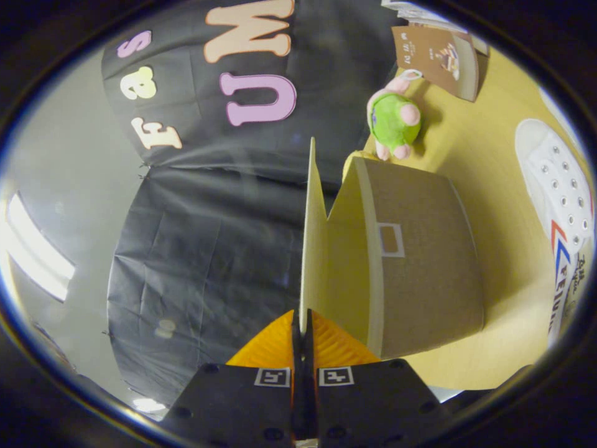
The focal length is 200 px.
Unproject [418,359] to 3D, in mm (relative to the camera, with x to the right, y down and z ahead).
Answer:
(233, 299, 256)

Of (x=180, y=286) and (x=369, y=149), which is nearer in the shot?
(x=369, y=149)

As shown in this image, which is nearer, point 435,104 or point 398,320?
point 398,320

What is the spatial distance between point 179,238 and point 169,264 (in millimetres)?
168

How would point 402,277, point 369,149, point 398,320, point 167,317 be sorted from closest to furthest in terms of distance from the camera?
point 398,320 → point 402,277 → point 369,149 → point 167,317

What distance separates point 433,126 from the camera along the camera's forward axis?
0.900 feet

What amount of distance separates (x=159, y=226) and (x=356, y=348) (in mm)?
1195

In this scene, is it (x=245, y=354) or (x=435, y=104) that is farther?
(x=435, y=104)

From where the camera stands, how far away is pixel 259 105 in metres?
0.707

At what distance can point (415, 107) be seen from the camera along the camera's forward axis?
0.244m

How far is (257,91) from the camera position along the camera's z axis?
0.637m

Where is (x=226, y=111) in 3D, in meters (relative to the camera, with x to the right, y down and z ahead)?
(-0.329, -0.585, 0.749)

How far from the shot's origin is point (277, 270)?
2.858ft

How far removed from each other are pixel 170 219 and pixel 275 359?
3.790 feet

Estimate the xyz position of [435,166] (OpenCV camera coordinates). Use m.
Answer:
(0.241, -0.121, 0.291)

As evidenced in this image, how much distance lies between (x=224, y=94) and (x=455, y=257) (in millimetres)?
961

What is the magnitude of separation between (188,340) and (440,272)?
100.5 cm

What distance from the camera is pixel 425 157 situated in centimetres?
31.7

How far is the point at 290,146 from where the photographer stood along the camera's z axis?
35.66 inches

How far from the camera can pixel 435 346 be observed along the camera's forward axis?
120mm

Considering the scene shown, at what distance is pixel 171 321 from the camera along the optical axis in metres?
0.724

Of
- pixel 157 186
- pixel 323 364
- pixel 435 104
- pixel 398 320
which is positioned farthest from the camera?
pixel 157 186

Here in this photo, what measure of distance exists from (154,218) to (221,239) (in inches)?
19.28
